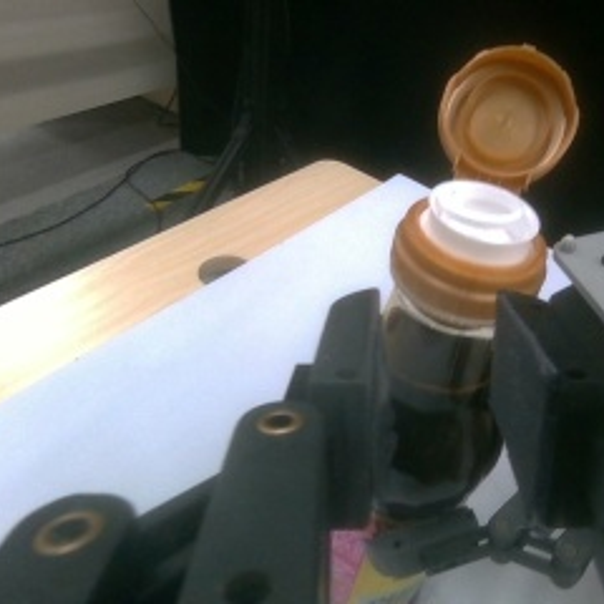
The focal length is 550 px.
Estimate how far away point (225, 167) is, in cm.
150.5
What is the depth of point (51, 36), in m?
1.33
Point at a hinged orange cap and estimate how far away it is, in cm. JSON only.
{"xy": [509, 104], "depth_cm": 15.4}
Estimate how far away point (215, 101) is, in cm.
152.5
